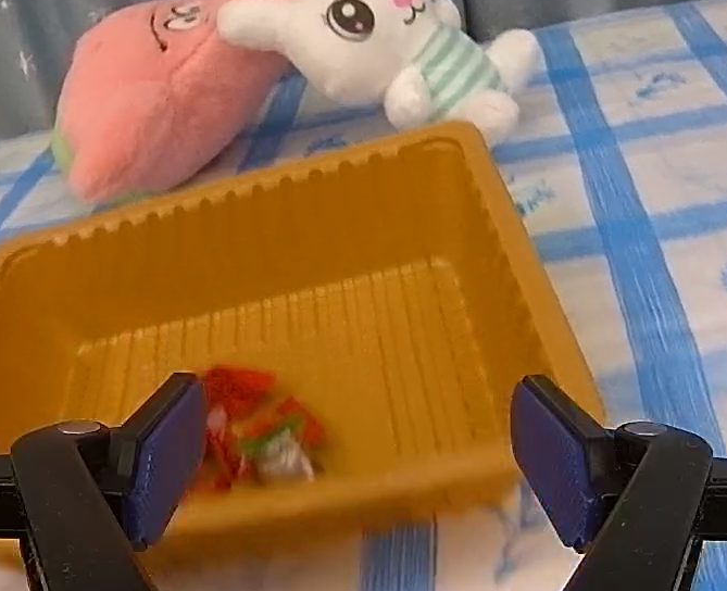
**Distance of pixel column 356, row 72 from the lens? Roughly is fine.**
About 46 cm.

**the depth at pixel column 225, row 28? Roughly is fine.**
About 47 cm.

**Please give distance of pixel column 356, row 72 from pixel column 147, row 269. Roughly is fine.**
About 17 cm.

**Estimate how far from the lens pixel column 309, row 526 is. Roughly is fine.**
About 29 cm.

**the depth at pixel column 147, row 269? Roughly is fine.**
About 42 cm.

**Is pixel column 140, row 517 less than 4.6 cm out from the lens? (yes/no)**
No.

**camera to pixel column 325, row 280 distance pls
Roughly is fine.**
About 43 cm.

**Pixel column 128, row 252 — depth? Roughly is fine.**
About 42 cm.

